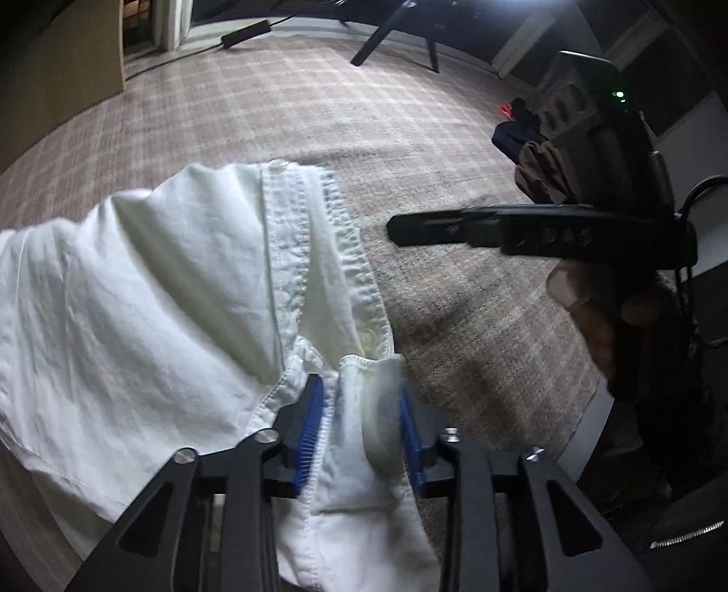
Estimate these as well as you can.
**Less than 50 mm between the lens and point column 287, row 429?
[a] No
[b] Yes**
a

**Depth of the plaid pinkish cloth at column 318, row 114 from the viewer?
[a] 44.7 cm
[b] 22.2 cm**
b

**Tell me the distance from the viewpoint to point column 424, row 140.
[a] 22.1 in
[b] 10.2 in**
b

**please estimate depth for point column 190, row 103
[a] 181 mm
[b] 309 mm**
a

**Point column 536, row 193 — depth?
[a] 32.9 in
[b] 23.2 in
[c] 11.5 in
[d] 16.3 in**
c

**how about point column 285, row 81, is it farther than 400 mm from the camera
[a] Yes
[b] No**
b

